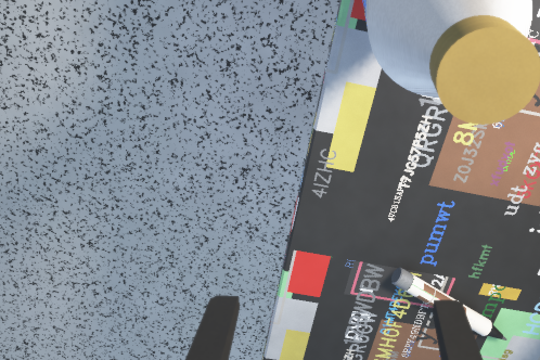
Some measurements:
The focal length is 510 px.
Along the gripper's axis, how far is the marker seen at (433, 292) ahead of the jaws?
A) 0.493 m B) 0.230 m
B)
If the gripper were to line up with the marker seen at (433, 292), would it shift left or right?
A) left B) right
B)
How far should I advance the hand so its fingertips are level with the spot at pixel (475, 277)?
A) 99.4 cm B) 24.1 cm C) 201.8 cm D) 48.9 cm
B)
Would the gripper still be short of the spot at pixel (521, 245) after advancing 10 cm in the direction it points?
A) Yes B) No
A)
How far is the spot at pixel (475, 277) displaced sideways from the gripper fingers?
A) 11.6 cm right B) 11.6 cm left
A)
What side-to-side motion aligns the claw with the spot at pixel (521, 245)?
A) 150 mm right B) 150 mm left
A)
